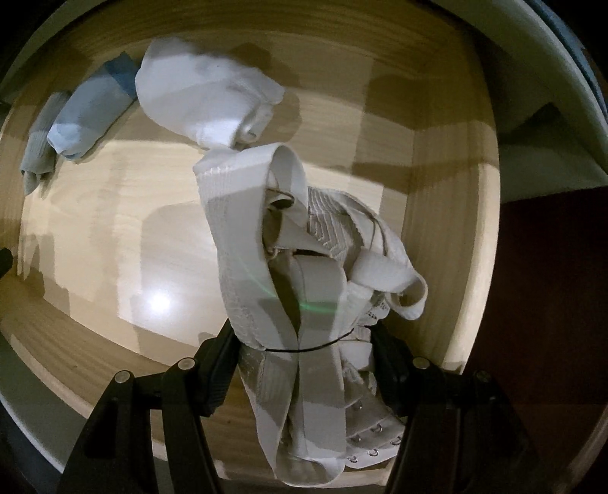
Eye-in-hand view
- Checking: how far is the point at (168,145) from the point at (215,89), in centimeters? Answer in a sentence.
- The estimated distance from the point at (215,89) to the point at (168,145) is 6.3 centimeters.
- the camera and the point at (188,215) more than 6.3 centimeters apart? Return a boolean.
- true
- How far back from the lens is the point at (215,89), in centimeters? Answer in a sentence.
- The point at (215,89) is at a depth of 8.3 centimeters.
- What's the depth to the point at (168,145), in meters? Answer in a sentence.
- Seen from the camera, the point at (168,145) lies at a depth of 0.124 meters.
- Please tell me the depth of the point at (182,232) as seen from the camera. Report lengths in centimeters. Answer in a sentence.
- The distance from the camera to the point at (182,232) is 12.9 centimeters.
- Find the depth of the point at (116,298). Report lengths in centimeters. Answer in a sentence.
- The point at (116,298) lies at roughly 12.5 centimeters from the camera.
